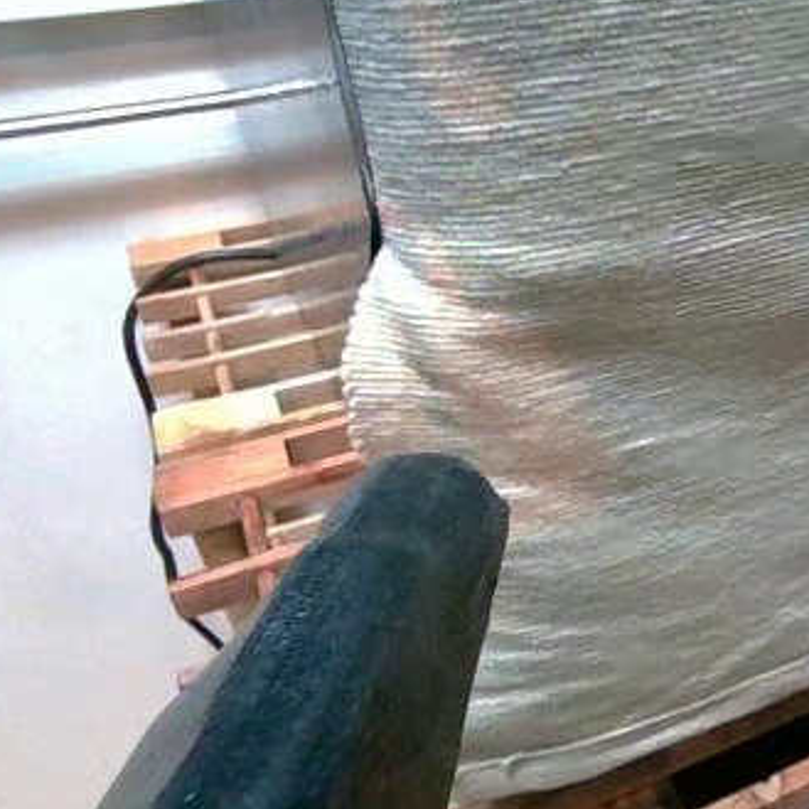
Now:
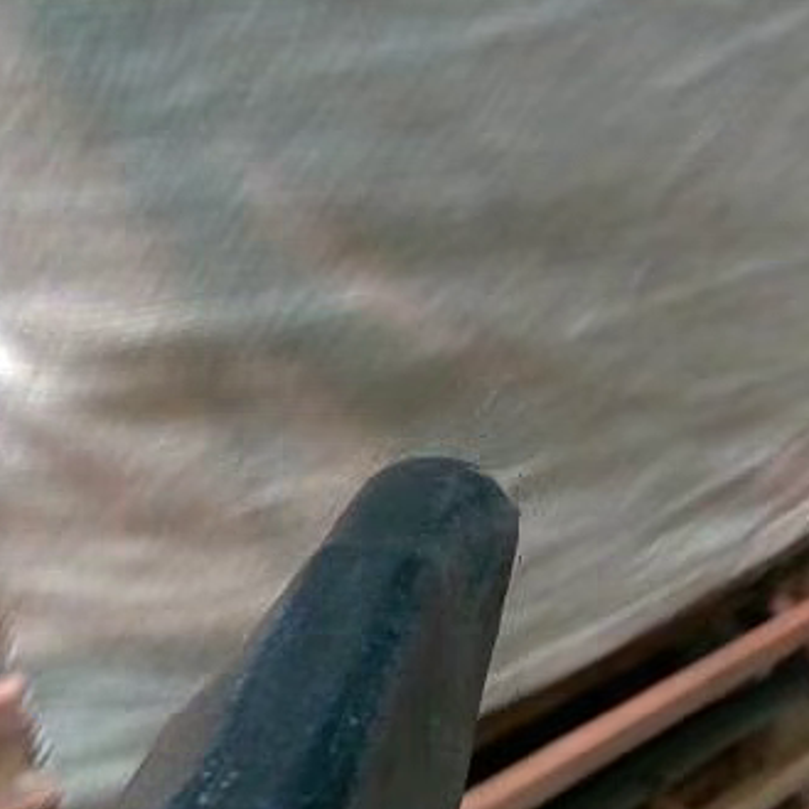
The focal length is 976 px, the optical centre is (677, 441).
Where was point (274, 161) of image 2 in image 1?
[680, 88]
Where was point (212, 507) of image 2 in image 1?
[591, 452]
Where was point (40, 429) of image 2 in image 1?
[443, 365]
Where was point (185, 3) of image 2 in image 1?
out of view
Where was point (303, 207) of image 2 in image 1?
[704, 139]
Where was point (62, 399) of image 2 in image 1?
[465, 336]
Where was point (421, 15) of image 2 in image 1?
out of view
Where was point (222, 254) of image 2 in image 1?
[623, 189]
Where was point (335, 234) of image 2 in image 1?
[732, 168]
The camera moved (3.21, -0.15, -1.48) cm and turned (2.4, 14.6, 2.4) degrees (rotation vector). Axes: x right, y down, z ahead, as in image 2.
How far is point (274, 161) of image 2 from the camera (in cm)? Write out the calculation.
Same point in image 1: (680, 88)
Lens distortion: small
Without the rotation = (680, 88) rotated by (-2.4, -14.6, -2.4) degrees = (413, 128)
Disparity in x = 413 − 274 = 139 px
Pixels from centre = 413 − 677 = -264 px
Depth = (focal length × move right − pixels from centre × move ahead) / disparity = (976 × 3.21 − (-264) × (-1.48)) / 139 = (3132.96 − 390.72) / 139 = 2742.24 / 139 = 19.7 cm
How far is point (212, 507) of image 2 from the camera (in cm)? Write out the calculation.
Same point in image 1: (591, 452)
Lens distortion: small
Without the rotation = (591, 452) rotated by (-2.4, -14.6, -2.4) degrees = (330, 504)
Disparity in x = 330 − 212 = 118 px
Pixels from centre = 330 − 677 = -347 px
Depth = (focal length × move right − pixels from centre × move ahead) / disparity = (976 × 3.21 − (-347) × (-1.48)) / 118 = (3132.96 − 513.56) / 118 = 2619.4 / 118 = 22.2 cm
